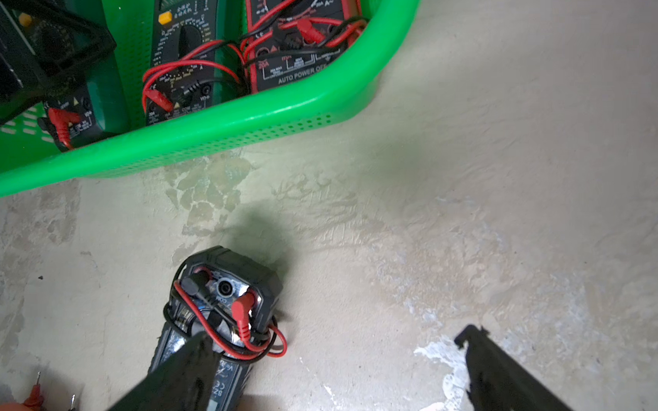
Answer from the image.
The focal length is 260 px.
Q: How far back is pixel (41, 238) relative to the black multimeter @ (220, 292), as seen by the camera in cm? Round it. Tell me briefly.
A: 15 cm behind.
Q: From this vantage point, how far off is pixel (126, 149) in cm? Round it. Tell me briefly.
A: Approximately 15 cm.
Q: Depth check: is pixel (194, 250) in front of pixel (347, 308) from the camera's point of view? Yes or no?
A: No.
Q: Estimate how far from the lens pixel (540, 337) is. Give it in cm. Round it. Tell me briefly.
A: I'd say 16 cm.
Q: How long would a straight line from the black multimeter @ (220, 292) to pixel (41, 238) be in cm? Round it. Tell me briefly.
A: Close to 31 cm.
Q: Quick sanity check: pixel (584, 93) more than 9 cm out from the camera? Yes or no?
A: Yes.
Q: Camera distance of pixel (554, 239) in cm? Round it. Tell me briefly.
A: It's 16 cm away.
